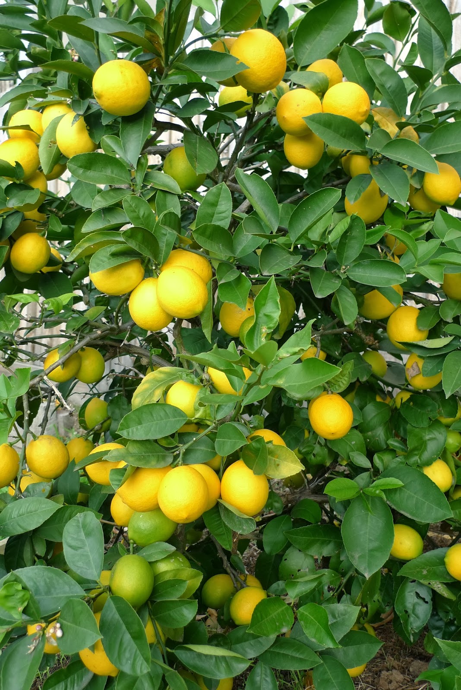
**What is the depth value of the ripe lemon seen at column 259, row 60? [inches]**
Around 33.2in.

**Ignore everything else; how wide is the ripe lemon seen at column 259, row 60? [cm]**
About 7.0cm across.

